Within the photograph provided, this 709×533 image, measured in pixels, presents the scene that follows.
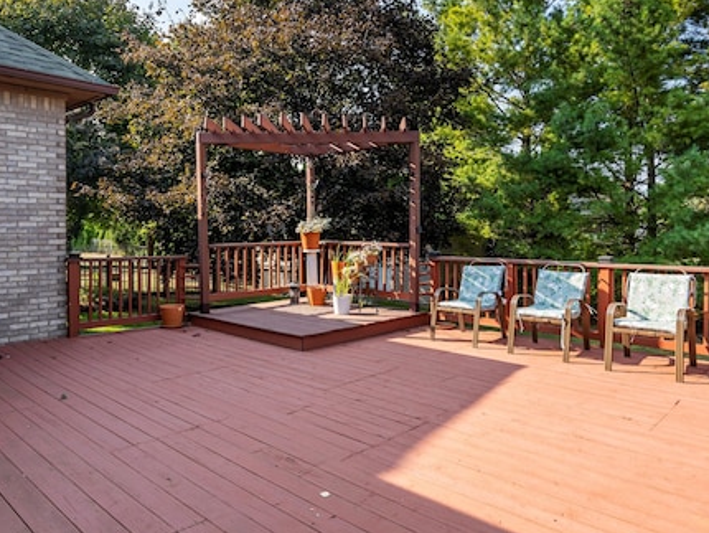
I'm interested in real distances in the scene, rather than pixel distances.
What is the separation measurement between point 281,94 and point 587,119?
6.23m

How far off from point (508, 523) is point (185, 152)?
10.5 m

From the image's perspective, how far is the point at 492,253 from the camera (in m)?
11.5

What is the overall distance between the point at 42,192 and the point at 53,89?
1.26 m

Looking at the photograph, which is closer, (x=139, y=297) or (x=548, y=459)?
(x=548, y=459)

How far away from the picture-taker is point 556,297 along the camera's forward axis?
19.0 feet

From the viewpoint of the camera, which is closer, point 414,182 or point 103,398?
point 103,398

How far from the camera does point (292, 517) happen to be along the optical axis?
2.51 metres

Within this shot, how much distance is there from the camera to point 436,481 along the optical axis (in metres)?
2.88

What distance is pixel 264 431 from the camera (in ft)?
11.7

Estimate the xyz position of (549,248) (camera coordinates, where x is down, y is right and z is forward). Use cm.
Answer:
(-40, 401, 1059)

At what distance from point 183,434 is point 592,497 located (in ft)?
8.12

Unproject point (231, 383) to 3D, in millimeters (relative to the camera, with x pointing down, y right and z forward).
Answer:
(1031, -1098, 4696)

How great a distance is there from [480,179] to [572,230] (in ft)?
6.82

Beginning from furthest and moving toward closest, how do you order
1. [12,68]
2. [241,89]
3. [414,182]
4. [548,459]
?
[241,89] > [414,182] > [12,68] > [548,459]

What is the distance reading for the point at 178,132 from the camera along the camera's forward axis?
11.2m

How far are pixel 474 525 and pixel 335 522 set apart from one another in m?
0.63

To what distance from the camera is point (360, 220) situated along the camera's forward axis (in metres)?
11.2

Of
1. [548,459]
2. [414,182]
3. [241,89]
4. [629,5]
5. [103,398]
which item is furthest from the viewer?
[241,89]

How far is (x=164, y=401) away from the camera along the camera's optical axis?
4188 millimetres

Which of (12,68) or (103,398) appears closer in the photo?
(103,398)

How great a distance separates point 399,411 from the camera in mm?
3954

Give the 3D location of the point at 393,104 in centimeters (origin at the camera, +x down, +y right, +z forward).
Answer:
(-353, 84, 1095)
